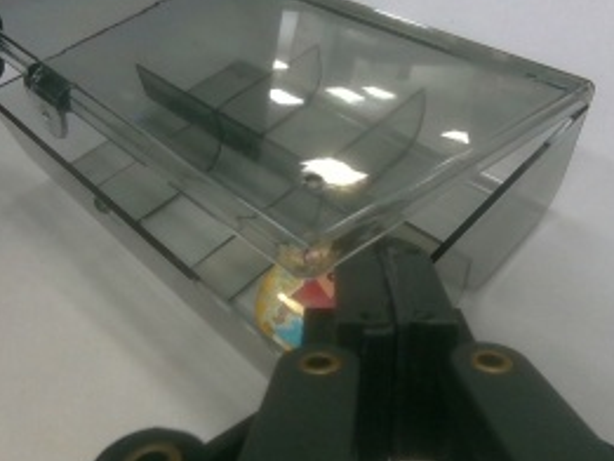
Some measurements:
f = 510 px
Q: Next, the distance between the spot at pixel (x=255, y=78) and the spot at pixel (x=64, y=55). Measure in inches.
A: 3.0
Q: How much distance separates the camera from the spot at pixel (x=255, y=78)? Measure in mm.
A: 229
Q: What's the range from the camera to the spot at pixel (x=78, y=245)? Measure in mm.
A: 206
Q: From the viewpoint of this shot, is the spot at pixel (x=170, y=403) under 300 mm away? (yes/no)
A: Yes.
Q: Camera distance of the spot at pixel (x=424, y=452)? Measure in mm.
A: 74
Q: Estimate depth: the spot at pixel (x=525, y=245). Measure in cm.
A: 17.7
